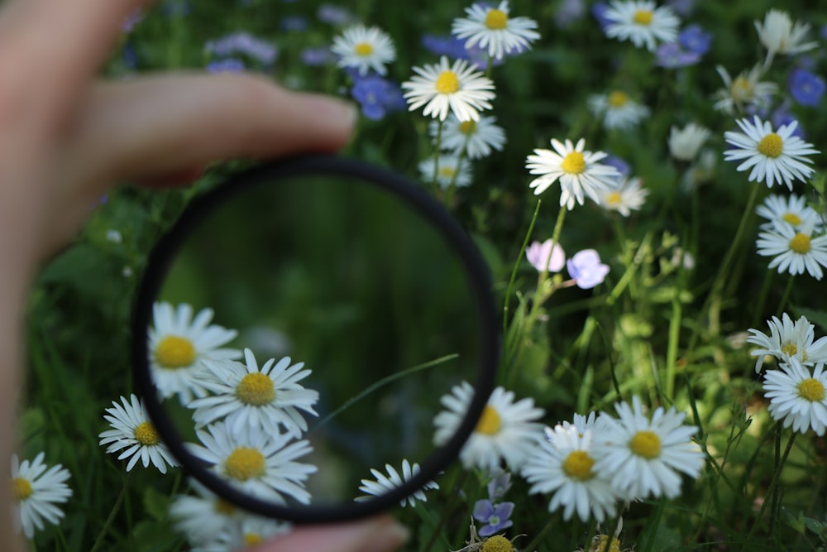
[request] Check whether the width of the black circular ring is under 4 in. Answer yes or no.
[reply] yes
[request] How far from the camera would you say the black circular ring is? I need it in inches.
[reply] 8.6 in
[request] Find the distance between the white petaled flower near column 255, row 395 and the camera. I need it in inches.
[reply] 10.2 in
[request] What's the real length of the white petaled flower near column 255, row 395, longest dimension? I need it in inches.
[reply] 1.0 in
